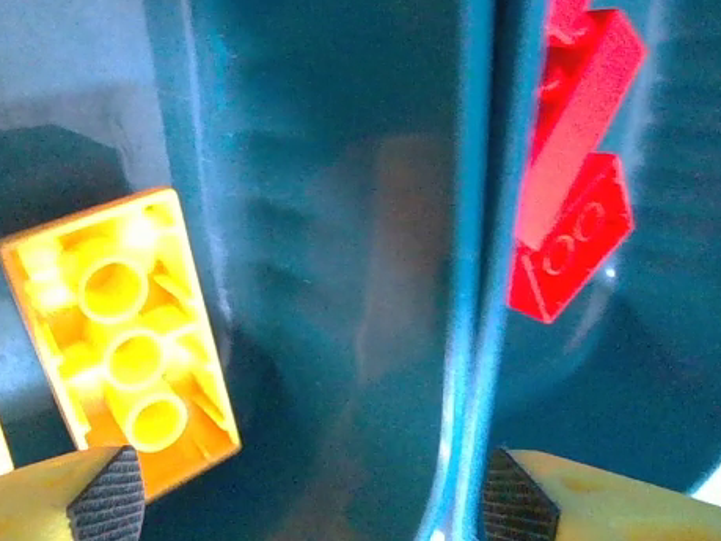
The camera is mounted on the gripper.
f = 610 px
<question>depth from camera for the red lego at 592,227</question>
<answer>approx. 19.5 cm</answer>
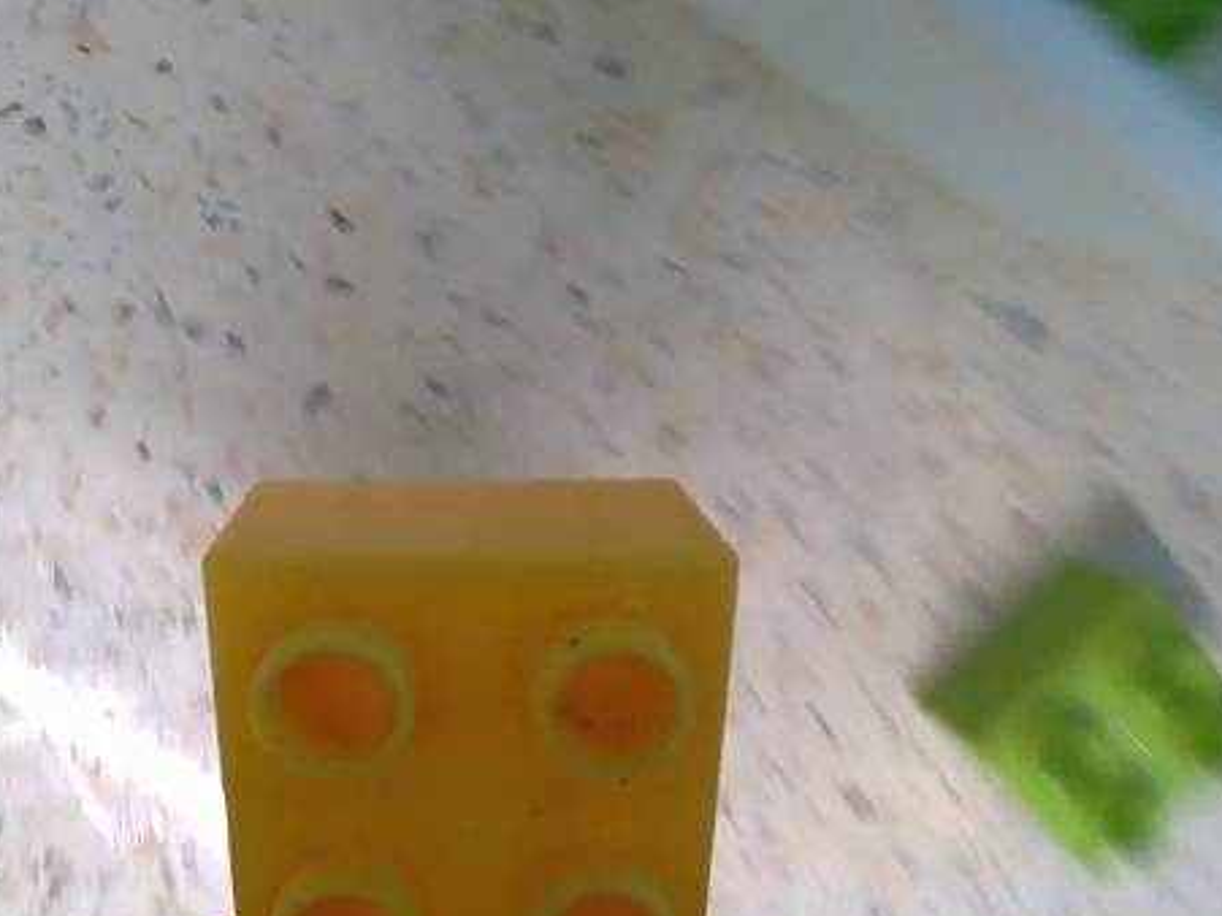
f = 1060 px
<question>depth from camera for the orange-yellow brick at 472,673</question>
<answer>approx. 6.6 cm</answer>
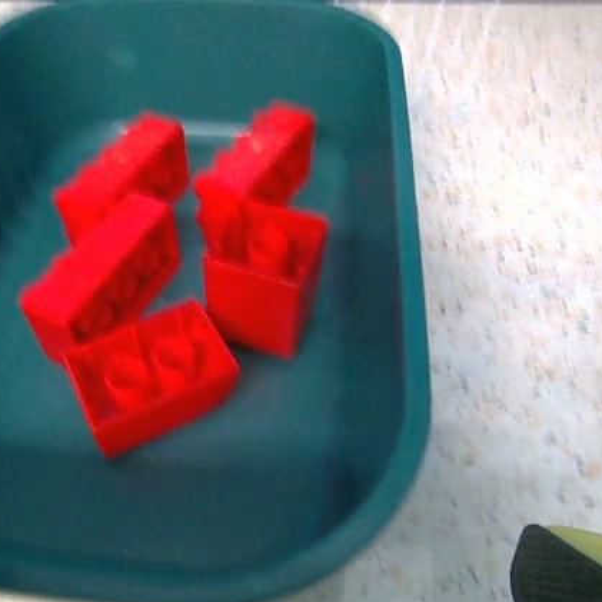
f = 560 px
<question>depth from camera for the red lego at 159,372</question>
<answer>approx. 16.8 cm</answer>
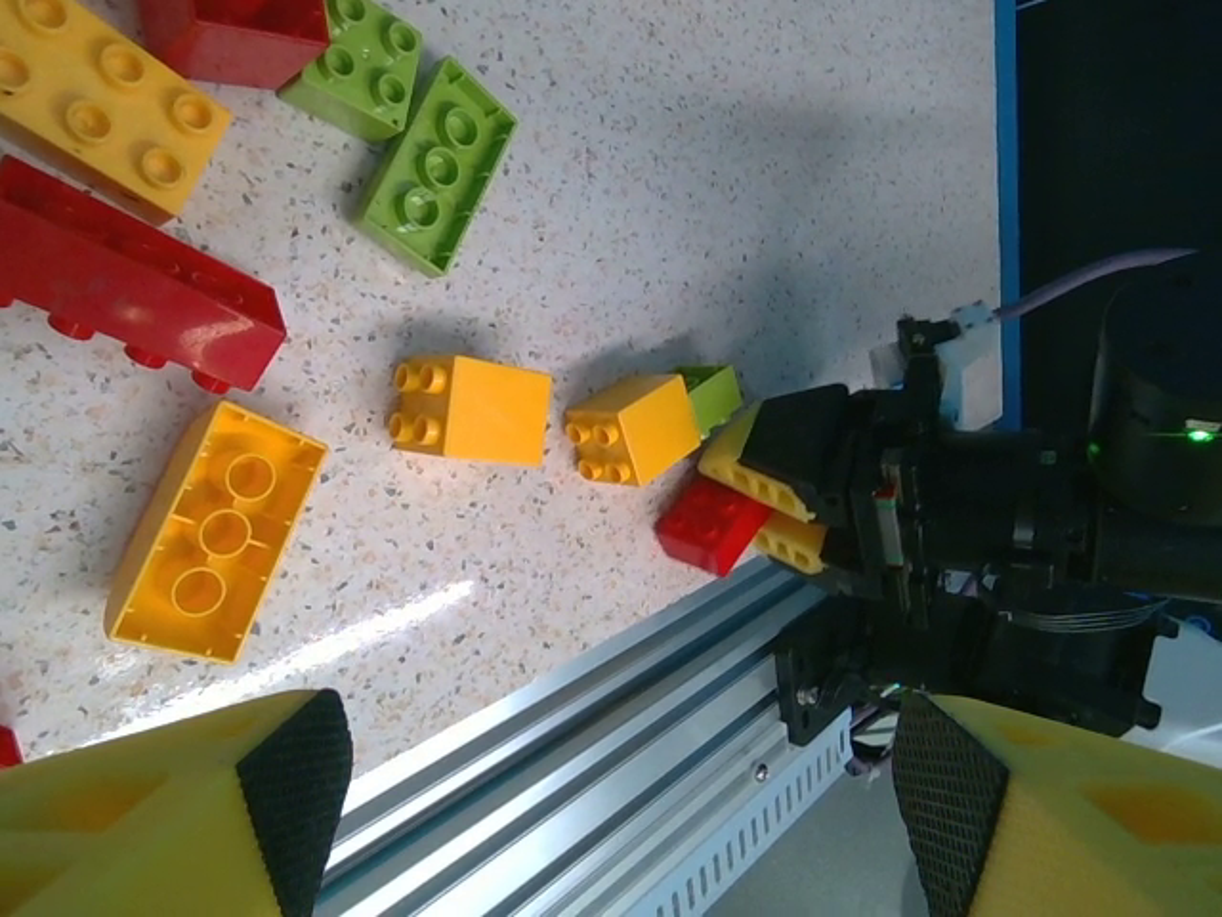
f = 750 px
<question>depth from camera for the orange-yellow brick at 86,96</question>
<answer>approx. 16.8 cm</answer>
